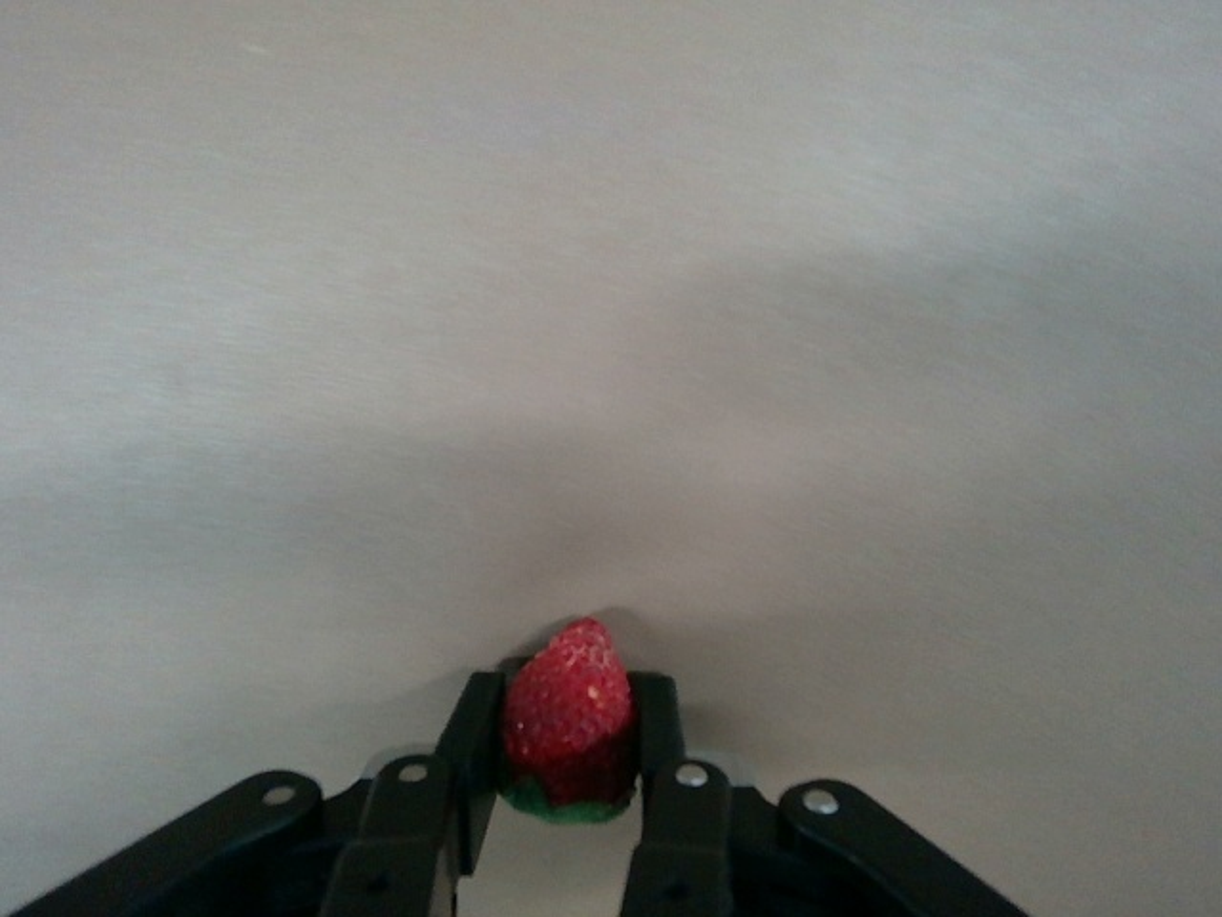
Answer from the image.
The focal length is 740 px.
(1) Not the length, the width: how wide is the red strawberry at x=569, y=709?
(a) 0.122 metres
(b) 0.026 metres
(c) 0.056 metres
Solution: (b)
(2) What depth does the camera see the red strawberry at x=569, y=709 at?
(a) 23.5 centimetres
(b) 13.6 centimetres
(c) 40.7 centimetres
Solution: (b)
